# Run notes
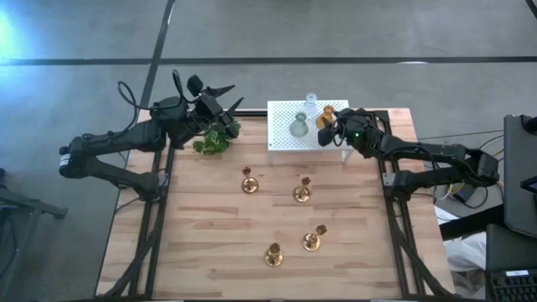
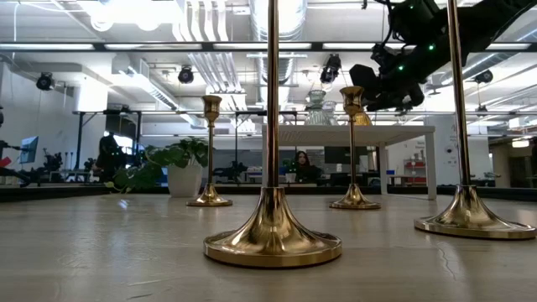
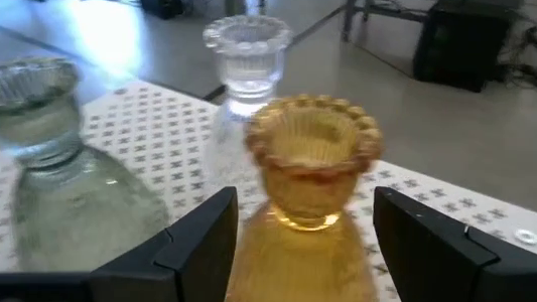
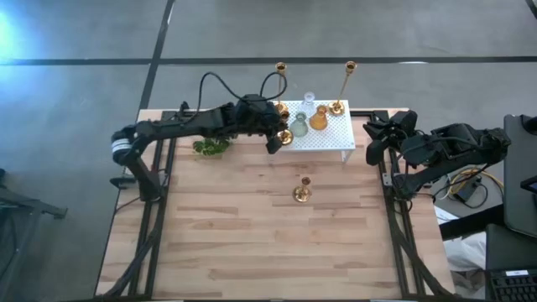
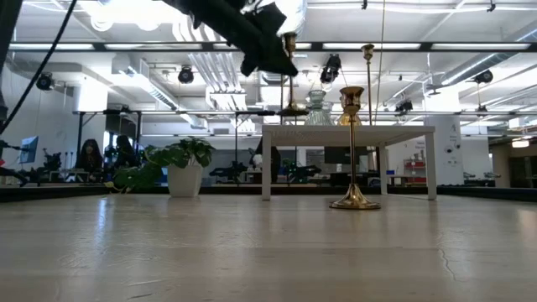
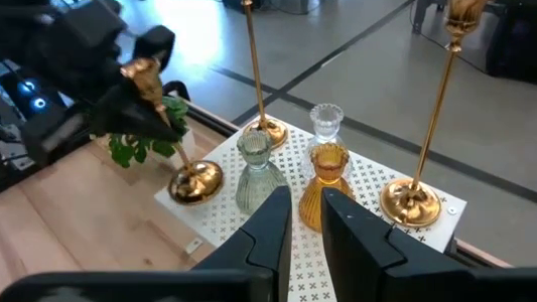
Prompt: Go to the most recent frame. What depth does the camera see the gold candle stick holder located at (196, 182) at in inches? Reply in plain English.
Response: Close to 16.2 in.

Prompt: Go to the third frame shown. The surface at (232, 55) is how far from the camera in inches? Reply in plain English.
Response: The surface at (232, 55) sits about 5.7 in away.

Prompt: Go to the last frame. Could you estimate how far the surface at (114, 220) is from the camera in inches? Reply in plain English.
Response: Around 22.9 in.

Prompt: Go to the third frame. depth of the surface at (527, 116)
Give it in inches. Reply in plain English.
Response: It's roughly 77.0 in from the lens.

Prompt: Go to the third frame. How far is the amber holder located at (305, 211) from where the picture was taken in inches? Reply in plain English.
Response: Close to 3.6 in.

